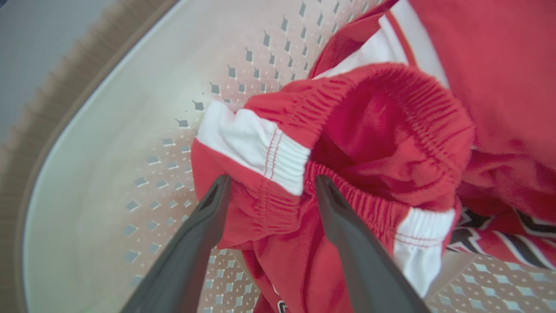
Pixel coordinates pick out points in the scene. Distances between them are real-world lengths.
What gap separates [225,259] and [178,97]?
14.1cm

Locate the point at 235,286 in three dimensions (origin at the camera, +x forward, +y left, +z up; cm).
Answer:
(18.1, 3.7, -10.5)

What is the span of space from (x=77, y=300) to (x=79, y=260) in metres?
0.018

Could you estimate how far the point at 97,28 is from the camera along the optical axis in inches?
2.89

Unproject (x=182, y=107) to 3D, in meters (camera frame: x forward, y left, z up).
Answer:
(0.127, 0.058, 0.035)

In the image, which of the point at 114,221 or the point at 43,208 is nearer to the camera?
the point at 43,208

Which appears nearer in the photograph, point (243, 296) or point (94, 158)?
point (94, 158)

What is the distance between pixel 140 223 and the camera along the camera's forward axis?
137mm

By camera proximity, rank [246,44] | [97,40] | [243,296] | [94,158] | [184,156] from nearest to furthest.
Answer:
1. [97,40]
2. [94,158]
3. [246,44]
4. [184,156]
5. [243,296]

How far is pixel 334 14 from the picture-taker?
0.150 metres

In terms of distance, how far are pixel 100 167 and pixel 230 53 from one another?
0.313 ft

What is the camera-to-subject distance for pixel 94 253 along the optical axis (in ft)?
0.350

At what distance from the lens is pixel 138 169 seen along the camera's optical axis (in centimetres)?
13.0

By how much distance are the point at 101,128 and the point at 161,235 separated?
85 mm

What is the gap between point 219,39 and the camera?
0.112 metres

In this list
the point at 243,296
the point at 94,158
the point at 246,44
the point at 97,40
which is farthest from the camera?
the point at 243,296

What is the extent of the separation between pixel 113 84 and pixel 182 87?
34 mm

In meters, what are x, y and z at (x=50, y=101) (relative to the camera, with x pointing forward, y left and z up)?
(0.077, 0.088, 0.025)

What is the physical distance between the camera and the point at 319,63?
167 mm

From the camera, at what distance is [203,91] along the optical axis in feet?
0.428

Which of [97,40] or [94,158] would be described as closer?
[97,40]

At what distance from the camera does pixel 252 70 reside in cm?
14.7

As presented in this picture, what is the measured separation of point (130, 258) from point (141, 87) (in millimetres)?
99
